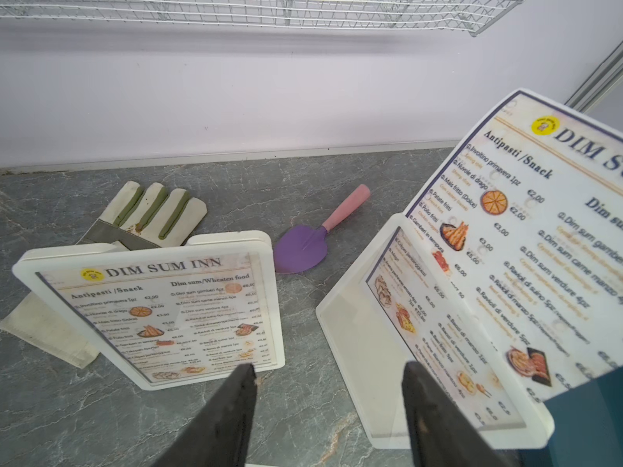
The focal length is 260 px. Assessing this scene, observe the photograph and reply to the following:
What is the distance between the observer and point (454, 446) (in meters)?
0.060

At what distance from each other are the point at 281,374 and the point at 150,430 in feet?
0.509

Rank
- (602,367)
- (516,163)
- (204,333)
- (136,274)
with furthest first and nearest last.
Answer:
(204,333) → (136,274) → (516,163) → (602,367)

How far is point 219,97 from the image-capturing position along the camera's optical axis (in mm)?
445

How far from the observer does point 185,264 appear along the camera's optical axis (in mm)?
200

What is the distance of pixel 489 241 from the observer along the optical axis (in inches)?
6.81

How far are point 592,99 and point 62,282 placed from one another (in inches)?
36.77

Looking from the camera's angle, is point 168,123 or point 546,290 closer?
point 546,290

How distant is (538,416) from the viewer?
158 mm

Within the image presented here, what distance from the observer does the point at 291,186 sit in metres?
0.501

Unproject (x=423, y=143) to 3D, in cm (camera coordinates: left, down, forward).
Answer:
(-25.8, -19.5, 58.8)

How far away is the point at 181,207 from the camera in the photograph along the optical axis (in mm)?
451

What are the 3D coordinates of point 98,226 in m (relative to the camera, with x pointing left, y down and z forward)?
(0.333, -0.010, 0.428)

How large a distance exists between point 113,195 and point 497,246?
55.3 cm

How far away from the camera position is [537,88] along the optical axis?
21.05 inches

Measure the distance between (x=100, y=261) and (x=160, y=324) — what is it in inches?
3.23

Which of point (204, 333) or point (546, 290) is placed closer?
point (546, 290)

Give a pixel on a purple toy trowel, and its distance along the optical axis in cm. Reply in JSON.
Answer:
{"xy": [311, 243], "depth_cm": 43.5}

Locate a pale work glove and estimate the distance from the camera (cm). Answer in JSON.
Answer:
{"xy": [149, 213], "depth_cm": 44.2}
